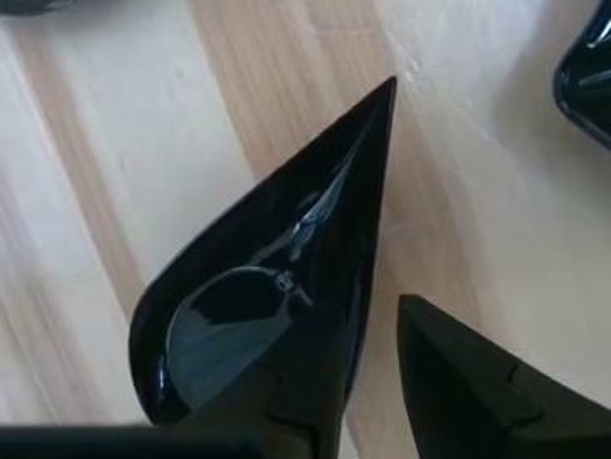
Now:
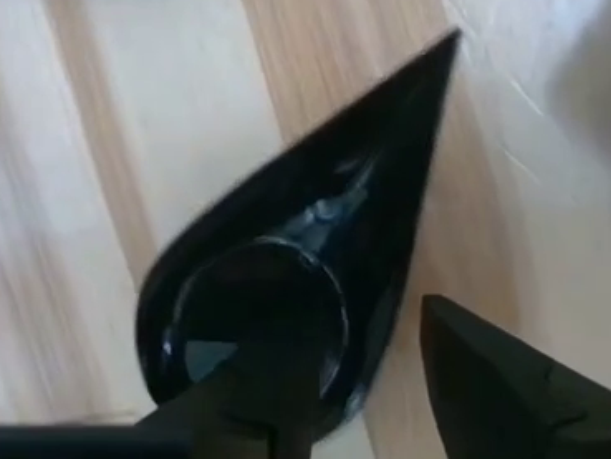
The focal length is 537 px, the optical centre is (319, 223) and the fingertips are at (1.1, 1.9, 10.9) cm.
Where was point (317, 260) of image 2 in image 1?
[291, 284]
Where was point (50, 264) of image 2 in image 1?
[45, 301]
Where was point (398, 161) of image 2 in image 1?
[356, 192]
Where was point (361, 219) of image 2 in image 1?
[329, 243]
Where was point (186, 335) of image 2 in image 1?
[176, 362]
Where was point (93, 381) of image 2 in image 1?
[94, 408]
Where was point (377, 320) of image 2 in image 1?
[349, 332]
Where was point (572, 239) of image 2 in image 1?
[522, 247]
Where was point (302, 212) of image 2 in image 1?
[275, 242]
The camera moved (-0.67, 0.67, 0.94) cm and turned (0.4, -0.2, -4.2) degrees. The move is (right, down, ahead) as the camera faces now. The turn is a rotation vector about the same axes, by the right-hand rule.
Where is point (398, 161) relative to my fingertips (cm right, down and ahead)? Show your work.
Same point in image 1: (356, 192)
Lens distortion: small
Corrected for the turn = (356, 192) rotated by (-0.4, 0.2, 4.2) degrees = (360, 199)
Shift in x = 360 - 398 = -38 px
Pixels from centre = 360 - 319 = 41 px
Depth = (focal length × move right - pixels from centre × move ahead) / shift = (537 × (-0.67) - 41 × 0.94) / (-38) = (-359.79 - 38.54) / (-38) = -398.33 / (-38) = 10.5 cm
Right of the camera = (x - centre x) × depth / focal length = (398 - 319) × 10.5 / 537 = 1.5 cm
Down from the camera = (y - centre y) × depth / focal length = (161 - 223) × 10.5 / 537 = -1.2 cm
From the fingertips = (right, down, depth) - fingertips = (1.5, -1.2, 10.5) - (1.1, 1.9, 10.9) = (0.4, -3.1, -0.4) cm
Between the fingers? no
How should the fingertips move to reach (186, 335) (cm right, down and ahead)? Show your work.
Same point in image 1: (176, 362)
Lens distortion: small
Corrected for the turn = (176, 362) rotated by (-0.4, 0.2, 4.2) degrees = (168, 355)
Shift in y = 355 - 335 = 20 px
Pixels from centre = 355 - 223 = 132 px
Depth = (focal length × move down - pixels from centre × move ahead) / shift = (537 × 0.67 - 132 × 0.94) / 20 = (359.79 - 124.08) / 20 = 235.71 / 20 = 11.8 cm
Right of the camera = (x - centre x) × depth / focal length = (186 - 319) × 11.8 / 537 = -2.9 cm
Down from the camera = (y - centre y) × depth / focal length = (335 - 223) × 11.8 / 537 = 2.5 cm
From the fingertips = (right, down, depth) - fingertips = (-2.9, 2.5, 11.8) - (1.1, 1.9, 10.9) = (-4.0, 0.6, 0.9) cm
Between the fingers? maybe
